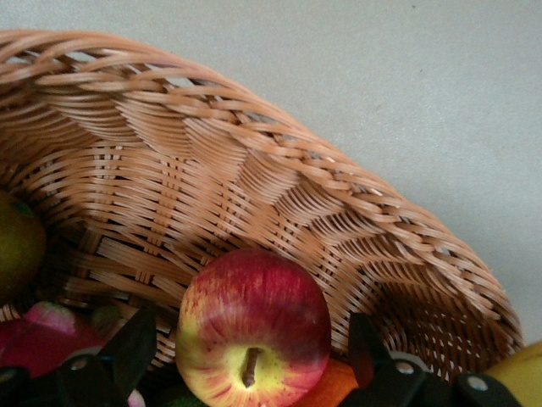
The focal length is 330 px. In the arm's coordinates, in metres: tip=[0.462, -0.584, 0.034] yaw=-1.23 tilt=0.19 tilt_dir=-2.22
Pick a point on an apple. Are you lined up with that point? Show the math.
Apple: pixel (252, 339)
Spot straight below the gripper: (253, 331)
Error right in the picture: about -0.001 m
Error up in the picture: about 0.018 m, after correcting for the viewing angle (in raw pixels, the point is below the landing spot)
Picture right, in the arm's axes = (cos(yaw), sin(yaw)) = (cos(-1.23), sin(-1.23)) = (0.334, -0.942)
Picture up, in the arm's axes = (-sin(yaw), cos(yaw)) = (0.942, 0.334)
Move = error right * picture right + error up * picture up = -0.001 * (0.334, -0.942) + 0.018 * (0.942, 0.334) = (0.017, 0.007) m
Goal = tip + move = (0.462, -0.584) + (0.017, 0.007) = (0.479, -0.577) m
Distance to move = sqrt(0.017^2 + 0.007^2) = 0.018 m
Lined up (within 0.02 m)? 0.018 < 0.02, so yes
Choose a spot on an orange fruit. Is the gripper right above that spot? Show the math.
Orange fruit: pixel (337, 381)
Spot straight below the gripper: (253, 331)
Error right in the picture: about 0.040 m
Error up in the picture: about -0.023 m
Picture right, in the arm's axes = (cos(yaw), sin(yaw)) = (cos(-1.23), sin(-1.23)) = (0.334, -0.942)
Picture up, in the arm's axes = (-sin(yaw), cos(yaw)) = (0.942, 0.334)
Move = error right * picture right + error up * picture up = 0.040 * (0.334, -0.942) + (-0.023) * (0.942, 0.334) = (-0.008, -0.045) m
Goal = tip + move = (0.462, -0.584) + (-0.008, -0.045) = (0.454, -0.629) m
Distance to move = sqrt((-0.008)^2 + (-0.045)^2) = 0.046 m
Lined up (within 0.02 m)? 0.046 >= 0.02, so no
